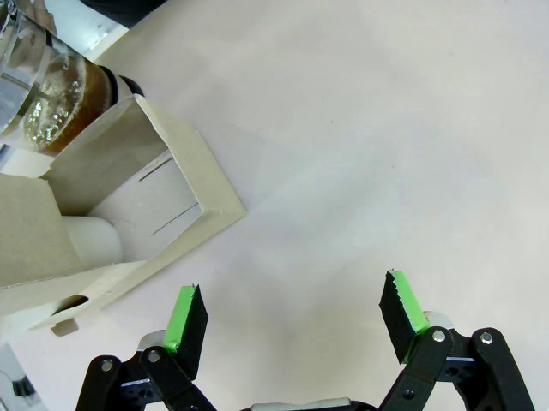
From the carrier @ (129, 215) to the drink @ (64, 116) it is 11.3 cm.
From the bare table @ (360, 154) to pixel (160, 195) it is 16.8 cm.
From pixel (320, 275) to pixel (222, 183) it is 10.0 cm.
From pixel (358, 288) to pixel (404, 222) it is 6.2 cm.
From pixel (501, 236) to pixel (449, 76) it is 14.4 cm.
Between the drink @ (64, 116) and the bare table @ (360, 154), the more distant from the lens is the bare table.
